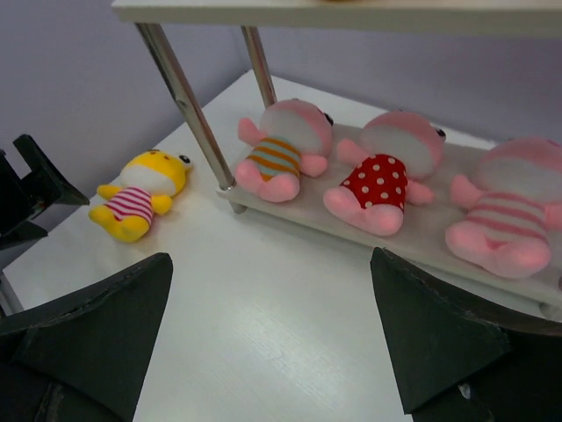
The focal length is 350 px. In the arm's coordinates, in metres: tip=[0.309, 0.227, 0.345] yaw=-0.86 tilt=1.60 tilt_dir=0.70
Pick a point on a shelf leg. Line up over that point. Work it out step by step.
Shelf leg: pixel (153, 34)
Spot straight below the gripper: (341, 417)
Gap right in the image ≈ -0.126 m
Gap up in the image ≈ 0.288 m
Image right, in the arm's axes = (cos(yaw), sin(yaw)) = (cos(-0.86), sin(-0.86)) = (0.652, -0.758)
Image up, in the arm's axes = (-sin(yaw), cos(yaw)) = (0.758, 0.652)
Move = gap right × image right + gap up × image up = -0.126 × (0.652, -0.758) + 0.288 × (0.758, 0.652) = (0.136, 0.283) m
Target = tip + move = (0.309, 0.227) + (0.136, 0.283) = (0.445, 0.510) m
Distance to move = √(0.136² + 0.283²) = 0.314 m
Lined up before the move (within 0.02 m)? 0.314 ≥ 0.02, so no
